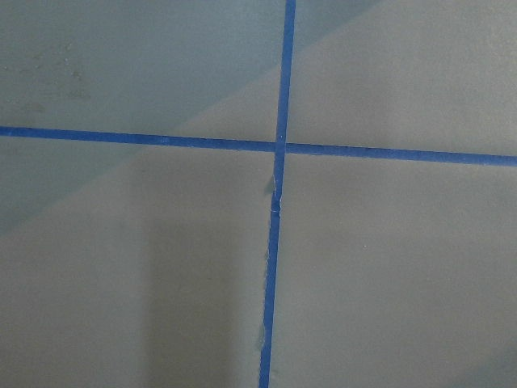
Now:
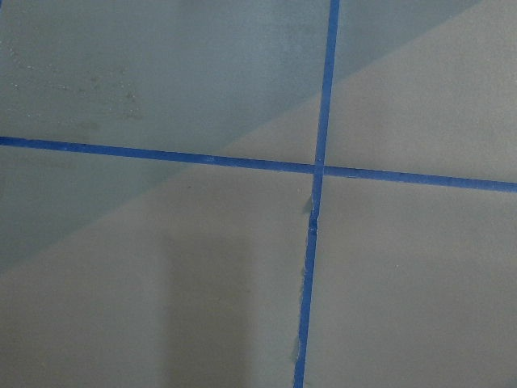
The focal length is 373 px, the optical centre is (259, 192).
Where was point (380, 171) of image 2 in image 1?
[346, 147]
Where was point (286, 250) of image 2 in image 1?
[248, 234]
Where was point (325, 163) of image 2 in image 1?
[287, 140]
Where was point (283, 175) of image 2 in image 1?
[242, 154]
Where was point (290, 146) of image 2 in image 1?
[249, 123]
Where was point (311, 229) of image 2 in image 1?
[273, 210]
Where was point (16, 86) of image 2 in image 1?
out of view
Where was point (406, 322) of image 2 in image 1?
[375, 304]
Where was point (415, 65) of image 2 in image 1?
[381, 31]
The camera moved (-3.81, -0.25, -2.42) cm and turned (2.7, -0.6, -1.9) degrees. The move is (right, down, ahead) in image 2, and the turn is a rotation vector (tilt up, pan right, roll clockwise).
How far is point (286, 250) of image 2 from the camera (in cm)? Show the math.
In image 1: (248, 234)
Lens distortion: small
Corrected for the turn = (248, 234) rotated by (-2.7, 0.6, 1.9) degrees = (250, 252)
Disparity in x = 250 - 286 = -36 px
Pixels from centre = 250 - 259 = -9 px
Depth = (focal length · move right - pixels from centre · move ahead) / disparity = (373 · (-3.81) - (-9) · (-2.42)) / (-36) = (-1421.13 - 21.78) / (-36) = -1442.91 / (-36) = 40.1 cm
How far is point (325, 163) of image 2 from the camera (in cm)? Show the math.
In image 1: (287, 140)
Lens distortion: small
Corrected for the turn = (287, 140) rotated by (-2.7, 0.6, 1.9) degrees = (292, 159)
Disparity in x = 292 - 325 = -33 px
Pixels from centre = 292 - 259 = 33 px
Depth = (focal length · move right - pixels from centre · move ahead) / disparity = (373 · (-3.81) - 33 · (-2.42)) / (-33) = (-1421.13 - (-79.86)) / (-33) = -1341.27 / (-33) = 40.6 cm
